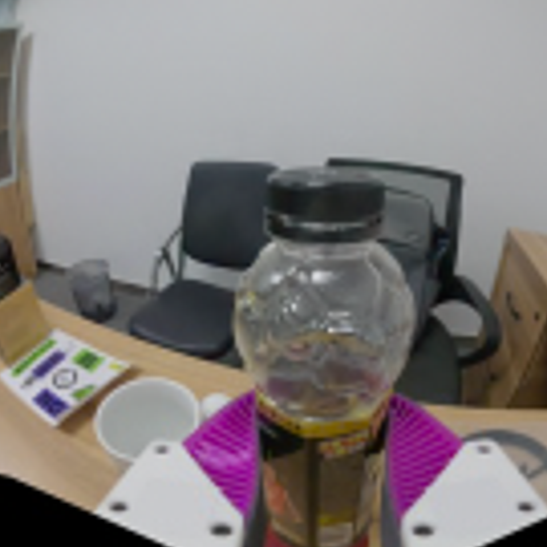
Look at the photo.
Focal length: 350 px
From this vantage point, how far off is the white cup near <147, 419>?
Around 11.1 in.

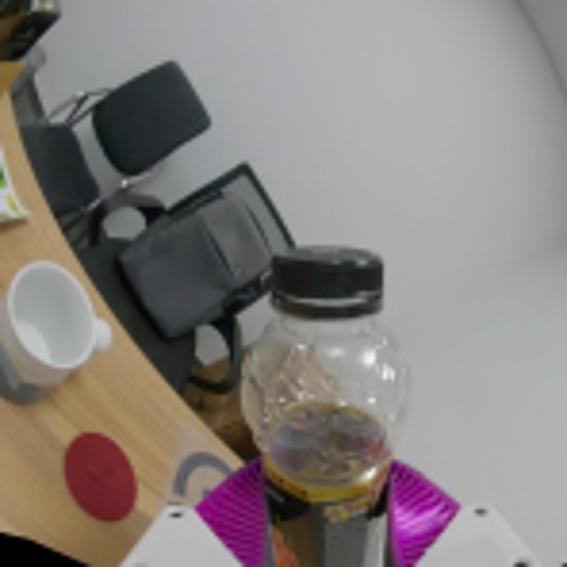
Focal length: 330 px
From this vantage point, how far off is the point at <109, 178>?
Around 53.2 in.

